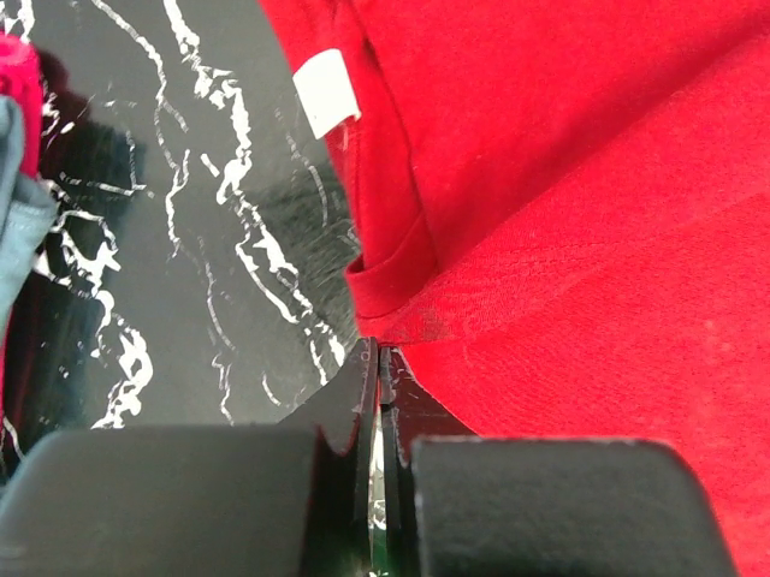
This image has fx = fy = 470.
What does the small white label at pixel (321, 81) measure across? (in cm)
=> 2.1 centimetres
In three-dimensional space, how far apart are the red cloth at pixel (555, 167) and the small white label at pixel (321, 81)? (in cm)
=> 9.4 centimetres
